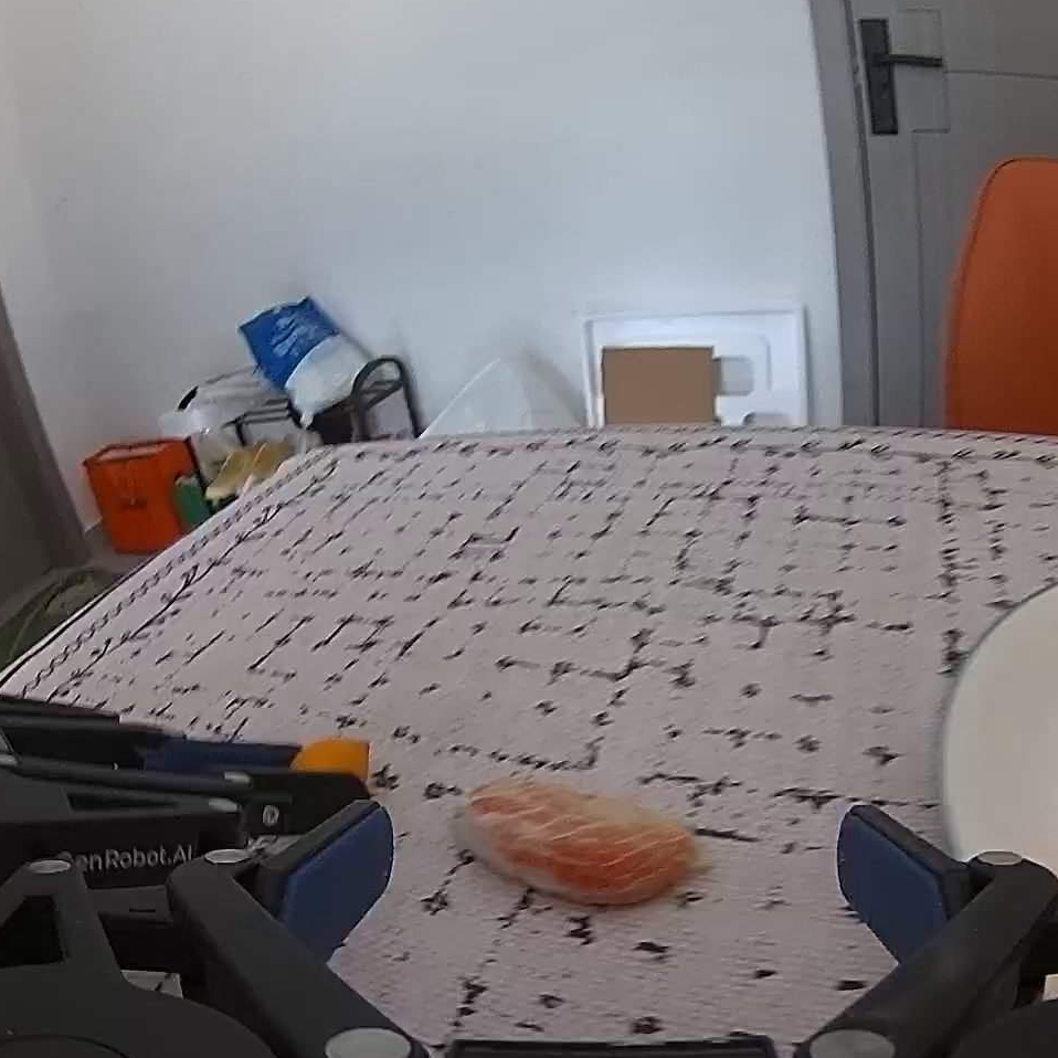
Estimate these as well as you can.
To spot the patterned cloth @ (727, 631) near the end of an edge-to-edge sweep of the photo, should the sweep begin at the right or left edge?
left

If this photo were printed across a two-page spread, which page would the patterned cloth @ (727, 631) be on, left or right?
right

